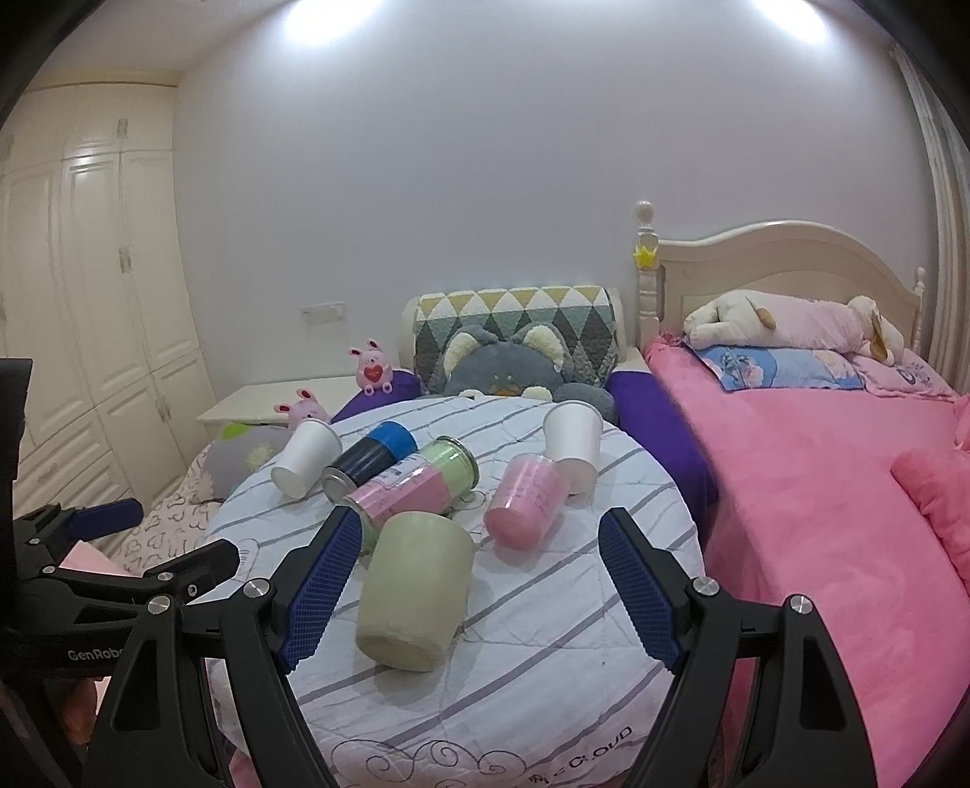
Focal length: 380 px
If a sheet slid horizontally across the camera's lens and covered the pink cup located at (533, 488) before the white paper cup located at (314, 444), which side did it come in from, left or right?
A. left
B. right
B. right
If you covered the half of the photo that doesn't show the white paper cup located at (314, 444), which half would stay visible, right or left?
A. left
B. right
A. left
